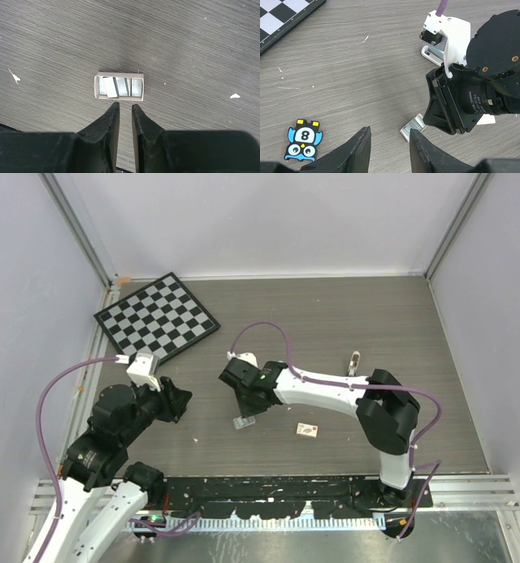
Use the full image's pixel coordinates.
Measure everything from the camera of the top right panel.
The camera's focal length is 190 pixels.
- does the black-and-blue owl gadget at (303, 140) fall within 30 centimetres of gripper tips
- yes
